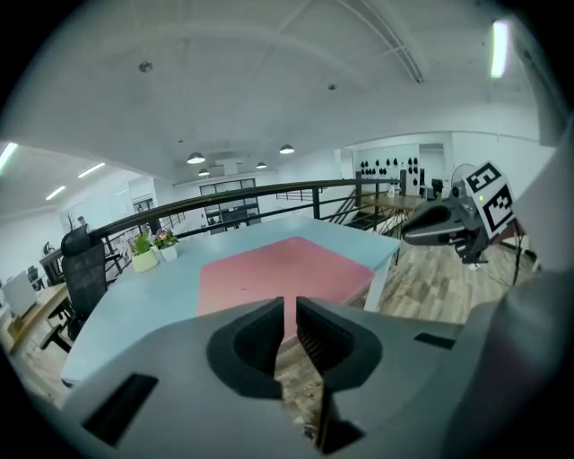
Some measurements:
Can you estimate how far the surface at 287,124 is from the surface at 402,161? About 4.20 metres.
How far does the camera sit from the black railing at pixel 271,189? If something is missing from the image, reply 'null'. About 1.06 metres.
